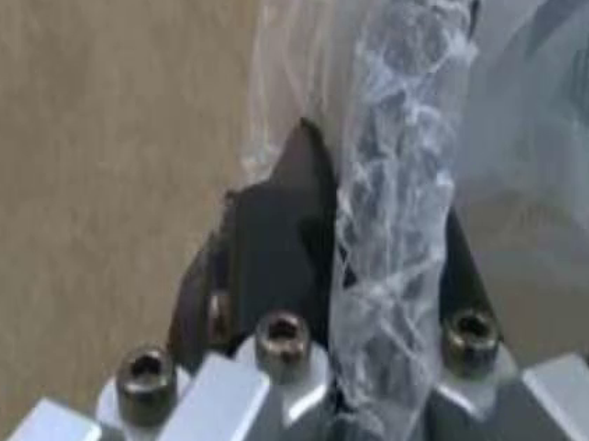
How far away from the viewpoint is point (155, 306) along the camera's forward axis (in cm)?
46.9

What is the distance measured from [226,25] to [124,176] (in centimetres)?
13.9

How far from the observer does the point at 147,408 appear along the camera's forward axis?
0.094 meters

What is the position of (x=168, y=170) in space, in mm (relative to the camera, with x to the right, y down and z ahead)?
(-92, -28, 504)

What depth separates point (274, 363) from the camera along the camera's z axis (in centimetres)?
9.8

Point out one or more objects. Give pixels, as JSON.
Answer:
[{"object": "bag liner", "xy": [411, 88]}]

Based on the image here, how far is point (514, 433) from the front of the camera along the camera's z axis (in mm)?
91

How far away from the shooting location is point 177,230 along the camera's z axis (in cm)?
49.2

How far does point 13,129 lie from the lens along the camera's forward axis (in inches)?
18.48

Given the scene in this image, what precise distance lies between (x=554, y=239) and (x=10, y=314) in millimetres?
334

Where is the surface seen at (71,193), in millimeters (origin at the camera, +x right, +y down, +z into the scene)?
(-154, -15, 471)

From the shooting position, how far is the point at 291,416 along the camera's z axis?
9.6 cm

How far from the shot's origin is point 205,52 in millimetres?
548

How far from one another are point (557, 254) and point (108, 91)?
358 millimetres

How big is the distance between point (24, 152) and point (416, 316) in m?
0.422
